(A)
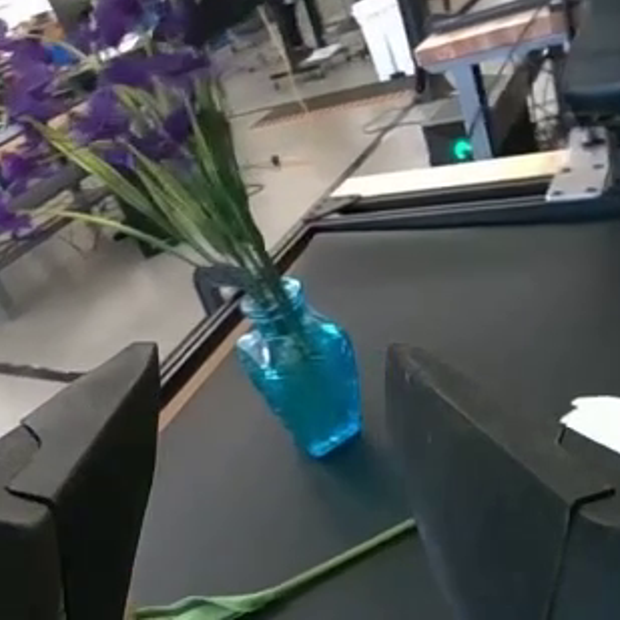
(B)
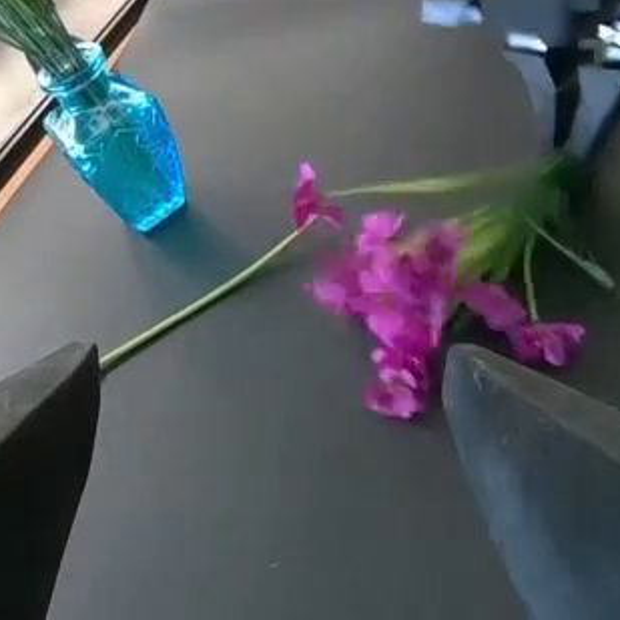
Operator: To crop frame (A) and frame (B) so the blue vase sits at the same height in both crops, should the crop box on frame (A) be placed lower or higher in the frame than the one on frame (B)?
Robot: lower
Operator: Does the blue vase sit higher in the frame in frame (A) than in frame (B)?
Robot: no
